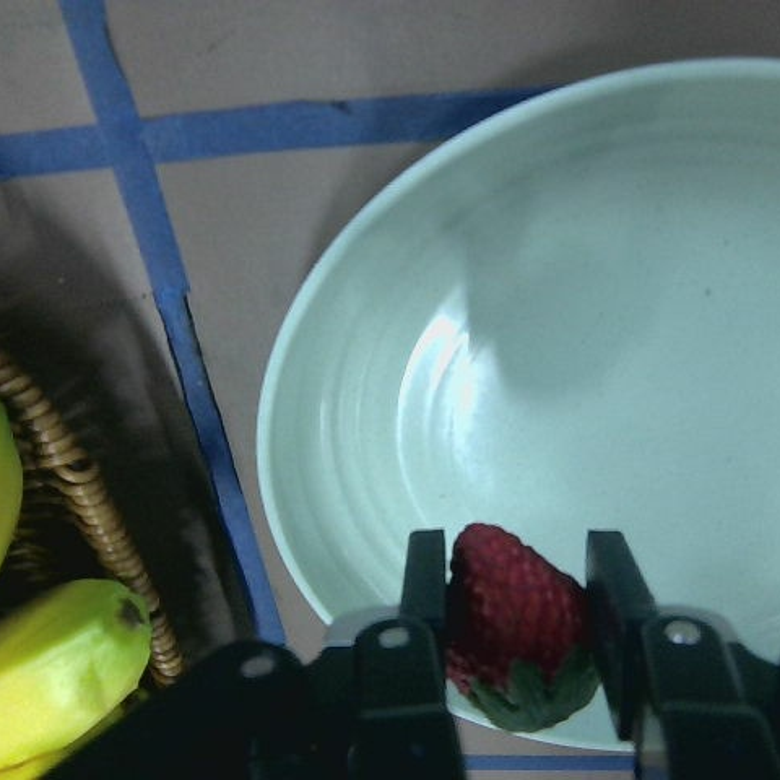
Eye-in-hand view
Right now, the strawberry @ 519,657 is 1.0 in from the gripper tips.
